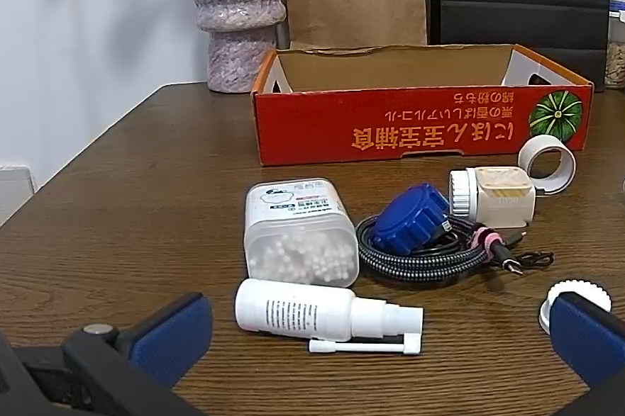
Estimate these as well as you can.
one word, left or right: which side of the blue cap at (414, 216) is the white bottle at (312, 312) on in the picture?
Left
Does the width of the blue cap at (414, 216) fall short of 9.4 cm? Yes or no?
Yes
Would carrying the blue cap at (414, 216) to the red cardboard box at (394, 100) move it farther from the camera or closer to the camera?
Farther
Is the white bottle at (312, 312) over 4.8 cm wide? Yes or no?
No
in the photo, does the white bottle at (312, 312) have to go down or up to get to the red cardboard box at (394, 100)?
Up
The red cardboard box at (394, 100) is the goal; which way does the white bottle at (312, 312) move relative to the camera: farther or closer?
Farther
